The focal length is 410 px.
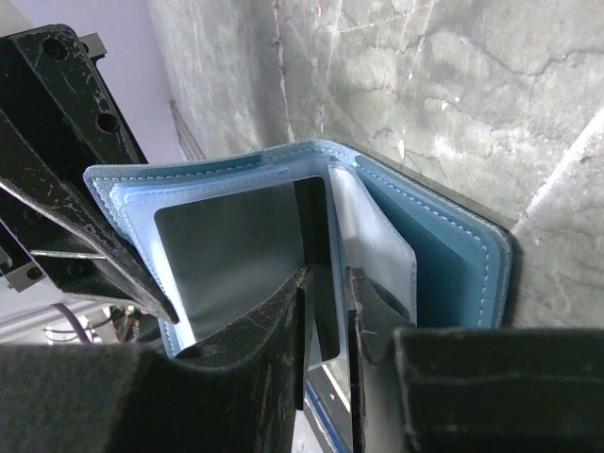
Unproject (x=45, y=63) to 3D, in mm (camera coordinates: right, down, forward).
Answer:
(-99, -64, 169)

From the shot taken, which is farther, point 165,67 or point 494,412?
point 165,67

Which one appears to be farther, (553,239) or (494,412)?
(553,239)

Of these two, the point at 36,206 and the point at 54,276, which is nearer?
the point at 36,206

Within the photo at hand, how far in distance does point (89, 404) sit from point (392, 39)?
0.091 meters

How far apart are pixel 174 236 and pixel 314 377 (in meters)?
0.187

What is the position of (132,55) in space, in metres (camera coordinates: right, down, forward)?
(-0.240, -0.245, 0.608)

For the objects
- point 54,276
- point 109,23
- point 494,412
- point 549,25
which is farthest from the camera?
point 109,23

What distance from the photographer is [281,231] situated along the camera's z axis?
0.140m

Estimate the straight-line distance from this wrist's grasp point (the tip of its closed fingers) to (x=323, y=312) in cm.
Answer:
1.7

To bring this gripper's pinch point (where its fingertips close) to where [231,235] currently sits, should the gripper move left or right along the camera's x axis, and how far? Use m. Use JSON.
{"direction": "left", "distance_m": 0.033}

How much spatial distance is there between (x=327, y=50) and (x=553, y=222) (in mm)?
87

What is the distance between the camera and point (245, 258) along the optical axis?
14.2 cm

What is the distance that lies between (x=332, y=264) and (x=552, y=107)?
9.9 centimetres

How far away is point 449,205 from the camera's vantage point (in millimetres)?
90

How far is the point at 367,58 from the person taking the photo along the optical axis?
106 mm

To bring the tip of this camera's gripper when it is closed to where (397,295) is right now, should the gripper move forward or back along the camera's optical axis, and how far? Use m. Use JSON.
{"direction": "back", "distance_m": 0.035}

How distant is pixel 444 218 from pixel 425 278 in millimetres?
23

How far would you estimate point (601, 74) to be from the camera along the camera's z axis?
52 mm

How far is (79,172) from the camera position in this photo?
0.173 m

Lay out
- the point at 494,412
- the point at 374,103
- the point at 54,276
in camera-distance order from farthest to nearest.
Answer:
1. the point at 54,276
2. the point at 374,103
3. the point at 494,412

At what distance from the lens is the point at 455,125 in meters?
0.082

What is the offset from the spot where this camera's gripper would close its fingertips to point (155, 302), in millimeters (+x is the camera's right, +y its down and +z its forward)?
(-62, 9, 3)

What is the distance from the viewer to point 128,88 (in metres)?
0.630

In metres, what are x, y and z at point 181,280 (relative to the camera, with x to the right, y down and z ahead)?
(-0.040, 0.018, 0.142)

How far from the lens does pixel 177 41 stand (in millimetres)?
412

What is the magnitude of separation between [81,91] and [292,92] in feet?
0.281
